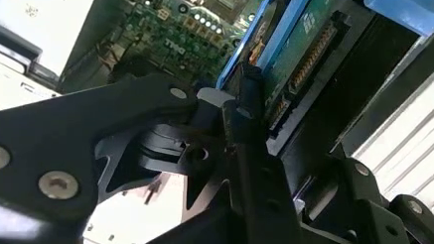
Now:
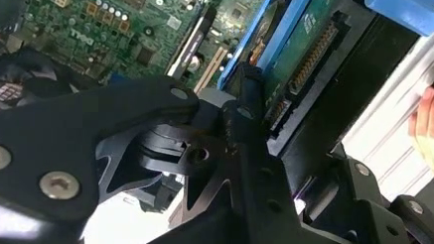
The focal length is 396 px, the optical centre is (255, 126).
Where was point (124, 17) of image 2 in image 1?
[219, 30]
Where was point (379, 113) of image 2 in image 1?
[433, 122]
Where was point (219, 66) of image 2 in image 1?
hidden
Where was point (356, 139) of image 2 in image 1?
[409, 144]
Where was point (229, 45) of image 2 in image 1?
hidden
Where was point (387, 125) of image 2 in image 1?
out of view
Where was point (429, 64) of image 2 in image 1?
out of view
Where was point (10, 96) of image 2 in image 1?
hidden
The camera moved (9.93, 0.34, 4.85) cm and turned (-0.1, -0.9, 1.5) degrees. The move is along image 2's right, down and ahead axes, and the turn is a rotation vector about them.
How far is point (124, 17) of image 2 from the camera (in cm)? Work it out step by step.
In image 1: (219, 30)
Lens distortion: small
With the camera's turn undone = (219, 30) rotated by (0.1, 0.9, -1.5) degrees = (223, 30)
Disparity in x = 223 - 124 = 99 px
Pixels from centre = 223 - 255 = -32 px
Depth = (focal length * move right - pixels from centre * move ahead) / disparity = (396 * 9.93 - (-32) * 4.85) / 99 = (3932.28 - (-155.2)) / 99 = 4087.48 / 99 = 41.3 cm
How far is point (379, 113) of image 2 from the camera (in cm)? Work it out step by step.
In image 1: (433, 122)
Lens distortion: small
With the camera's turn undone = (433, 122) rotated by (0.1, 0.9, -1.5) degrees = (440, 117)
Disparity in x = 440 - 379 = 61 px
Pixels from centre = 440 - 255 = 185 px
Depth = (focal length * move right - pixels from centre * move ahead) / disparity = (396 * 9.93 - 185 * 4.85) / 61 = (3932.28 - 897.25) / 61 = 3035.03 / 61 = 49.8 cm
